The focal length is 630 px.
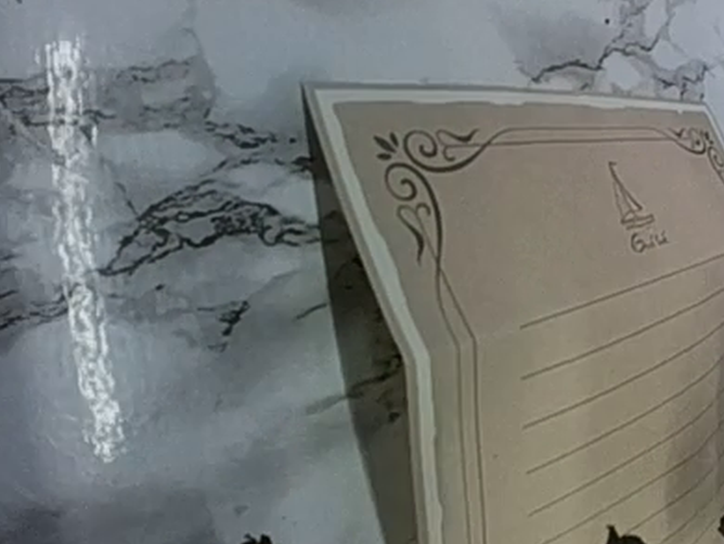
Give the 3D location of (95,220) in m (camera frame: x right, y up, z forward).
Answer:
(-0.050, 0.009, 0.110)

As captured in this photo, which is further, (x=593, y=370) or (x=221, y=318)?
(x=593, y=370)

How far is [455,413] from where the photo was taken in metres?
0.13

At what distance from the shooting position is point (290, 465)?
127 millimetres

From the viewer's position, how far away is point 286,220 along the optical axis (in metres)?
0.13

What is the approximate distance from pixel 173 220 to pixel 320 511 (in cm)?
6.8

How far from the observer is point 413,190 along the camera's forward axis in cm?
13.9

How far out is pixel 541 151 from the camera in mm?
166

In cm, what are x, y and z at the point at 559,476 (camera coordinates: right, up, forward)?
(4.9, -5.3, 14.9)

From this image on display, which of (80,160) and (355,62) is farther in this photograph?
(355,62)

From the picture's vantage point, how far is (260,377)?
125mm

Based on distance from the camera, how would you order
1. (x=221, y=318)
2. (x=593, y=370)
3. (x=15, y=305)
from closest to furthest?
(x=15, y=305), (x=221, y=318), (x=593, y=370)

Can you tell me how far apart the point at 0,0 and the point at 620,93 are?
0.19 m

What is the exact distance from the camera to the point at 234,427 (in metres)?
0.12

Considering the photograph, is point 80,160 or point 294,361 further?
point 294,361

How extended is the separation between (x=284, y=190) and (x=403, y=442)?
6.3 centimetres

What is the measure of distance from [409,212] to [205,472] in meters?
0.07

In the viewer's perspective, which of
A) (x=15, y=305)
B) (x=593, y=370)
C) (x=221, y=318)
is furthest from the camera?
(x=593, y=370)

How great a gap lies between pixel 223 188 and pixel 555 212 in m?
0.09

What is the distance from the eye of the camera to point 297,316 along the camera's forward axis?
130 mm

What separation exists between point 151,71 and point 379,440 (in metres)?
0.09

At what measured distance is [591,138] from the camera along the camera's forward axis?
0.18m

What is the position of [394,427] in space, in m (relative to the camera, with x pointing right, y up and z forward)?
(0.007, -0.036, 0.141)
